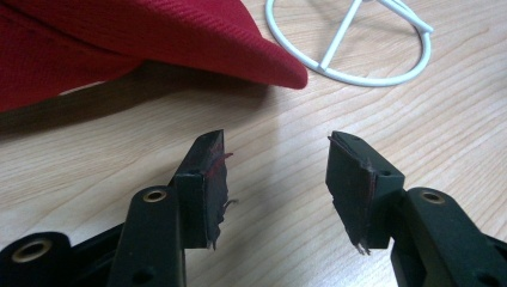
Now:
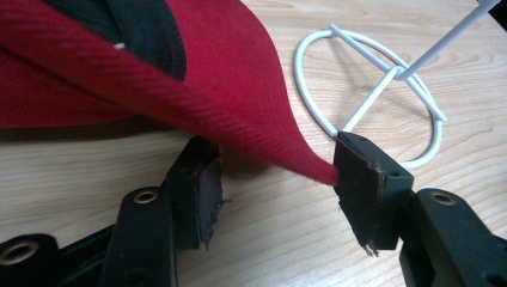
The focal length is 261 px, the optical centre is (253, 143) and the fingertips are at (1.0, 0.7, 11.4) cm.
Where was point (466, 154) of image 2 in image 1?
[463, 58]
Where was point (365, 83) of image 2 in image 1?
[342, 17]
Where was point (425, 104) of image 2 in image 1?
[408, 21]
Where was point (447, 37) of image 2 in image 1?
out of view
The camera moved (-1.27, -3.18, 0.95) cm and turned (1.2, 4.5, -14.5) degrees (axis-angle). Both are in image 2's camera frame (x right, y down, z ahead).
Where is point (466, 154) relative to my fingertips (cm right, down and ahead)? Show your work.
Same point in image 1: (463, 58)
Lens distortion: small
With the camera's turn undone = (463, 58) rotated by (-1.2, -4.5, 14.5) degrees = (443, 118)
Parallax in y = 118 - 154 = -36 px
Pixels from centre = 118 - 143 = -25 px
Depth = (focal length * move down - pixels from centre * move ahead) / parallax = (261 * (-3.18) - (-25) * 0.95) / (-36) = (-829.98 - (-23.75)) / (-36) = -806.23 / (-36) = 22.4 cm
Right of the camera ≈ 18.6 cm
Down from the camera ≈ 1.0 cm
From the fingertips = (right, down, depth) - fingertips = (18.6, 1.0, 22.4) - (1.0, 0.7, 11.4) = (17.6, 0.3, 11.0) cm
Between the fingers? no
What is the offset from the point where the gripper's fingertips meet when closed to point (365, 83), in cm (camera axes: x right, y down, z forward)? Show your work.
Same point in image 1: (342, 17)
Lens distortion: small
With the camera's turn undone = (342, 17) rotated by (-1.2, -4.5, 14.5) degrees = (346, 50)
Parallax in y = 50 - 83 = -33 px
Pixels from centre = 50 - 143 = -93 px
Depth = (focal length * move down - pixels from centre * move ahead) / parallax = (261 * (-3.18) - (-93) * 0.95) / (-33) = (-829.98 - (-88.35)) / (-33) = -741.63 / (-33) = 22.5 cm
Right of the camera = (x - centre x) * depth / focal length = (365 - 253) * 22.5 / 261 = 9.7 cm
Down from the camera = (y - centre y) * depth / focal length = (83 - 143) * 22.5 / 261 = -5.2 cm
From the fingertips = (right, down, depth) - fingertips = (9.7, -5.2, 22.5) - (1.0, 0.7, 11.4) = (8.7, -5.9, 11.1) cm
Between the fingers? no
